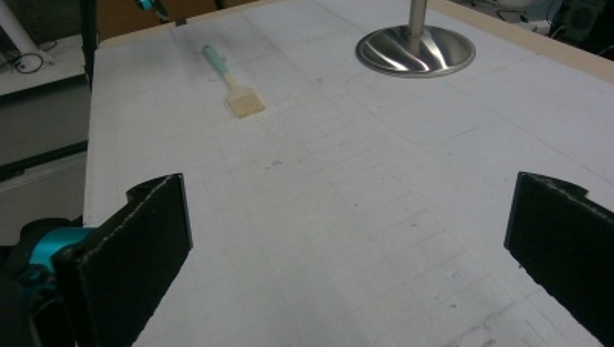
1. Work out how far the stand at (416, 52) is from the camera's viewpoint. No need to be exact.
40 centimetres.
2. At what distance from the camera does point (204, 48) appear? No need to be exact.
49 centimetres.
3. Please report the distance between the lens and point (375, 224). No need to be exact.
24 centimetres.
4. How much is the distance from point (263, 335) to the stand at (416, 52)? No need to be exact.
35 centimetres.
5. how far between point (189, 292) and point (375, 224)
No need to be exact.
13 centimetres.
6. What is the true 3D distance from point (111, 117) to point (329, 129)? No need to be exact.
25 centimetres.
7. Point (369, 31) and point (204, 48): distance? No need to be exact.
24 centimetres.
